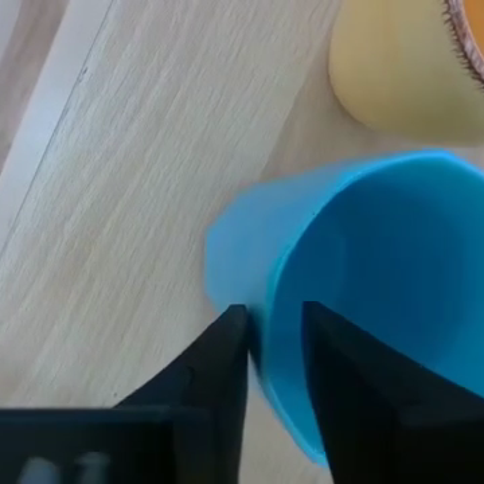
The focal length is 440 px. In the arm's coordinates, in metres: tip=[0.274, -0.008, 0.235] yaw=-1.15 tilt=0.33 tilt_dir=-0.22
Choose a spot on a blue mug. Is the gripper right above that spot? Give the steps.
Blue mug: at (387, 237)
Going straight down, the gripper lands at: (216, 273)
Gap right in the picture: about 0.064 m
Gap up in the picture: about 0.018 m
Picture right, in the arm's axes = (cos(yaw), sin(yaw)) = (cos(-1.15), sin(-1.15)) = (0.408, -0.913)
Picture up, in the arm's axes = (-sin(yaw), cos(yaw)) = (0.913, 0.408)
Move = gap right * picture right + gap up * picture up = 0.064 * (0.408, -0.913) + 0.018 * (0.913, 0.408) = (0.043, -0.051) m
New position = tip + move = (0.274, -0.008) + (0.043, -0.051) = (0.317, -0.059) m
Length of the move = sqrt(0.043^2 + (-0.051)^2) = 0.067 m
Lined up (within 0.02 m)? 0.067 >= 0.02, so no
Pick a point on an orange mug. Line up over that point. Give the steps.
Orange mug: at (465, 73)
Going straight down, the gripper lands at: (216, 273)
Gap right in the picture: about 0.047 m
Gap up in the picture: about 0.062 m
Picture right, in the arm's axes = (cos(yaw), sin(yaw)) = (cos(-1.15), sin(-1.15)) = (0.408, -0.913)
Picture up, in the arm's axes = (-sin(yaw), cos(yaw)) = (0.913, 0.408)
Move = gap right * picture right + gap up * picture up = 0.047 * (0.408, -0.913) + 0.062 * (0.913, 0.408) = (0.076, -0.018) m
New position = tip + move = (0.274, -0.008) + (0.076, -0.018) = (0.350, -0.026) m
Length of the move = sqrt(0.076^2 + (-0.018)^2) = 0.078 m
Lined up before moving (within 0.02 m)? 0.078 >= 0.02, so no
